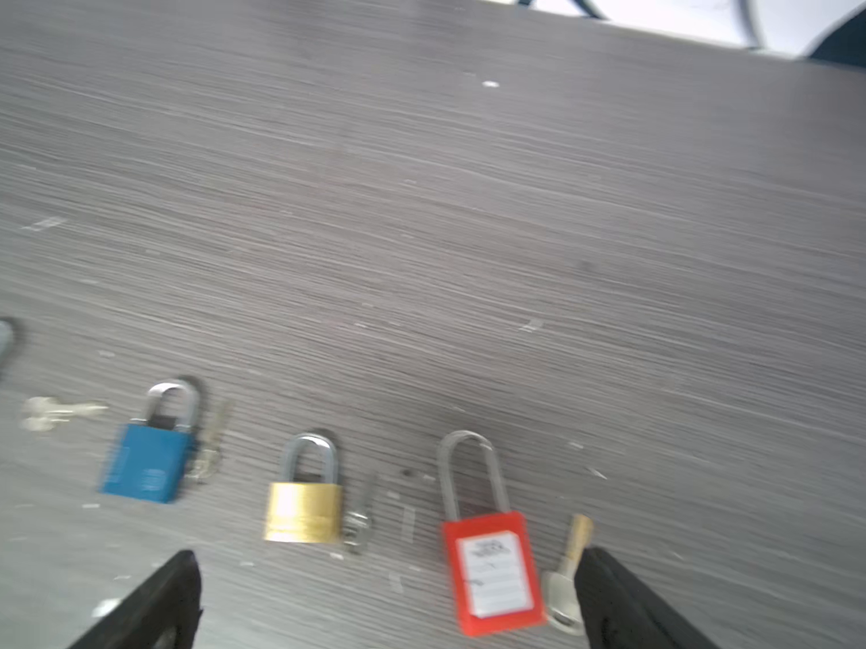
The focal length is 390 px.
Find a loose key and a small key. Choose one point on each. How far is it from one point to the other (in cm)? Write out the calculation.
Loose key: at (62, 411), depth ~ 22.8 cm
Small key: at (361, 518), depth ~ 20.7 cm
Gap in the image plane ~ 18.5 cm
Depth gap = 22.8 - 20.7 = 2.1 cm
Distance = sqrt(gap in the image plane**2 + depth gap**2) = sqrt(18.5**2 + 2.1**2) = 18.6 cm
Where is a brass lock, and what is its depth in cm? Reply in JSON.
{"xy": [304, 507], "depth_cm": 20.1}
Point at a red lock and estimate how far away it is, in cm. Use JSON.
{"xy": [492, 567], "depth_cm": 18.2}
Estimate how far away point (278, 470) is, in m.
0.217
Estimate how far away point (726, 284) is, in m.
0.265
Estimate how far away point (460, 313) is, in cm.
25.3
